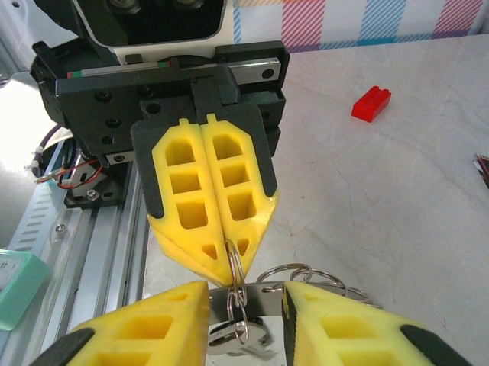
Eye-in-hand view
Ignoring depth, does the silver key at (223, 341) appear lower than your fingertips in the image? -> Yes
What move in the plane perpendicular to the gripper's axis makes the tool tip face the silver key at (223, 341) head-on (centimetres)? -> Left by 0.8 centimetres, down by 2.8 centimetres
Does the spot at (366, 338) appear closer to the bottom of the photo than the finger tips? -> Yes
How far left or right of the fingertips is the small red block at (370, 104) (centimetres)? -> Right by 18.5 centimetres
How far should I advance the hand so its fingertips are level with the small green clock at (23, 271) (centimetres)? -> ~13.3 centimetres
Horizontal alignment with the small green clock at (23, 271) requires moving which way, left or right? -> Left
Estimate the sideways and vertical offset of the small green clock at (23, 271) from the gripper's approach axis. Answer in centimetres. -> Left by 19.4 centimetres, down by 11.3 centimetres
